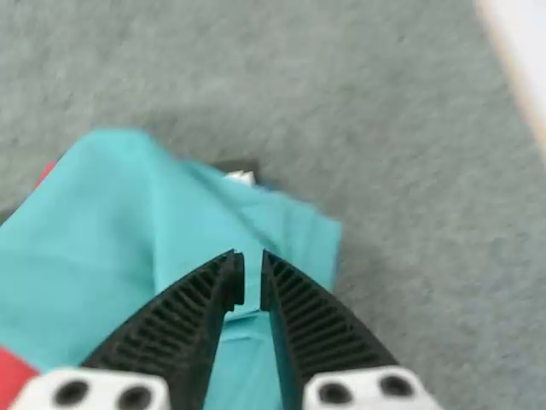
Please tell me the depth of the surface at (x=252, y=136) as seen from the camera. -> ~11.7 inches
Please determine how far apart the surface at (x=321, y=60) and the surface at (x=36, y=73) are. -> ~8.4 inches
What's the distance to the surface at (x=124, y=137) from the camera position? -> ~10.1 inches
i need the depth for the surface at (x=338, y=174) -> ~12.0 inches
